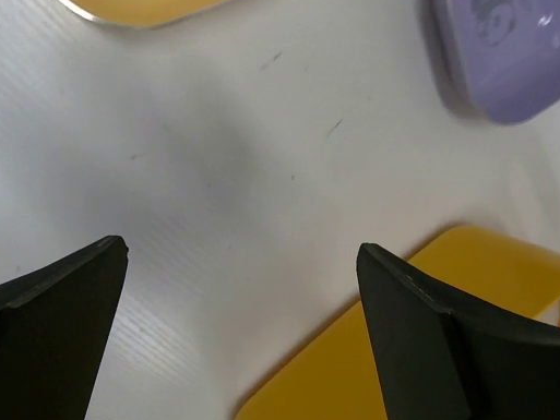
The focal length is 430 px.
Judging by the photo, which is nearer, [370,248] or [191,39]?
[370,248]

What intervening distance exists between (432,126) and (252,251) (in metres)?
0.162

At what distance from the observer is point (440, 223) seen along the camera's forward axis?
359 mm

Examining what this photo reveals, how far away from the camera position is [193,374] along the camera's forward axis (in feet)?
1.054

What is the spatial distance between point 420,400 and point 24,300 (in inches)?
3.41

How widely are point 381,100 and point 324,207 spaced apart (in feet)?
0.276

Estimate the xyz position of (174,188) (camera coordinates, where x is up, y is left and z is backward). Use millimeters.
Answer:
(14, 67, -266)

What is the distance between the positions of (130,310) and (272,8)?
8.37 inches

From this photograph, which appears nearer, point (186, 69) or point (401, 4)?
point (186, 69)

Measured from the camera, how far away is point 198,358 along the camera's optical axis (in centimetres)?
31.7

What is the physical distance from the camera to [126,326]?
28.7 centimetres

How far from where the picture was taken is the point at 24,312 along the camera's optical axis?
0.277ft

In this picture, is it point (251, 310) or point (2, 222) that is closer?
point (2, 222)

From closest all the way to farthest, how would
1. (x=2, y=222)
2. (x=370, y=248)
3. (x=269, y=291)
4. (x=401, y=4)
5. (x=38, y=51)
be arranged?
(x=370, y=248) → (x=38, y=51) → (x=2, y=222) → (x=401, y=4) → (x=269, y=291)

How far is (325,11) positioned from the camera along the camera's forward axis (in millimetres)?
263

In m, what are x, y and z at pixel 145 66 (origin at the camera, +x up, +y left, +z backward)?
(0.081, 0.076, -0.236)

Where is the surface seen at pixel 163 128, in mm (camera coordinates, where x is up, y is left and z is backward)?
(49, 70, -251)

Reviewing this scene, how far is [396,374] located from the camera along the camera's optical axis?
0.359 ft

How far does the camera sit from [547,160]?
0.382 metres

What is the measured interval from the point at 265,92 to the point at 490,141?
196 millimetres

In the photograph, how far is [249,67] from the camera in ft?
0.845

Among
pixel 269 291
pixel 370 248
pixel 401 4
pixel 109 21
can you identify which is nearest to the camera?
pixel 370 248

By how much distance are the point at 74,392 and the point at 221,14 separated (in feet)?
0.682
